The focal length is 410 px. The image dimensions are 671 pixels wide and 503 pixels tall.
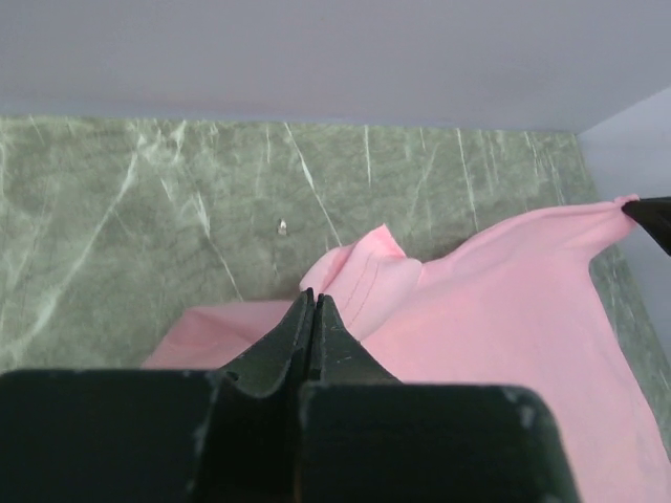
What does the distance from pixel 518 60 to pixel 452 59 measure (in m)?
0.083

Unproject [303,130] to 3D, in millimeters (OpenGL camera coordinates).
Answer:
(-26, 107, -355)

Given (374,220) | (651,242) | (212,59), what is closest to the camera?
(212,59)

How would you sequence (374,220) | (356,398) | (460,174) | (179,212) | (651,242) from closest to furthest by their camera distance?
(356,398) → (179,212) → (374,220) → (460,174) → (651,242)

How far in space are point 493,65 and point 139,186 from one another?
1.041 ft

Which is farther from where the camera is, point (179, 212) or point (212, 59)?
point (179, 212)

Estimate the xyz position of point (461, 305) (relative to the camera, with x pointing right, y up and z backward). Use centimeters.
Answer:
(12.5, -5.0, -40.0)

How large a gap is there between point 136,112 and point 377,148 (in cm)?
21.7

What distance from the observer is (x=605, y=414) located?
1.604ft

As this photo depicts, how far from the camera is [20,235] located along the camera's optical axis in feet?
0.726

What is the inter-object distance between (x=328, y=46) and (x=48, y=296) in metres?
0.227

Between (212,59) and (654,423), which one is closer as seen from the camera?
(212,59)

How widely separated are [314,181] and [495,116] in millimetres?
286

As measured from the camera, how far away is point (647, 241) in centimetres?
64.8

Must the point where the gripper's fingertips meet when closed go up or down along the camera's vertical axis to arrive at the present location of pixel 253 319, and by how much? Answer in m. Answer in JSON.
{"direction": "down", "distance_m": 0.023}

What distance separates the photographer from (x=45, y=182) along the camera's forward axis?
0.235 meters

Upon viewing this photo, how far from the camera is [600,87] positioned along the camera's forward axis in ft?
1.699

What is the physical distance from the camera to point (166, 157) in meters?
0.280

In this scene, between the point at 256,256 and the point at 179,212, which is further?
the point at 256,256

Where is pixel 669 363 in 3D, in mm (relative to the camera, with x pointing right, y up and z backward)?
(525, -170, -635)

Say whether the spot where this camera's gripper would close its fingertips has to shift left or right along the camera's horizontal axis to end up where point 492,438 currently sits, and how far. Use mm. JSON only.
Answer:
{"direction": "right", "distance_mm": 18}

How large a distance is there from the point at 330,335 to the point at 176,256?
193mm

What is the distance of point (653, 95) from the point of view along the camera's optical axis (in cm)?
62.2

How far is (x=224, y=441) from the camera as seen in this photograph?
0.041m

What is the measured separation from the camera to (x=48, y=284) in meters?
0.222

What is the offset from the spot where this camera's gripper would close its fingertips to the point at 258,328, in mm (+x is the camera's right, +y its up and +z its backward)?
(-41, -28, -105)

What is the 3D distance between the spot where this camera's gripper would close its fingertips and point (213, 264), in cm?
14.8
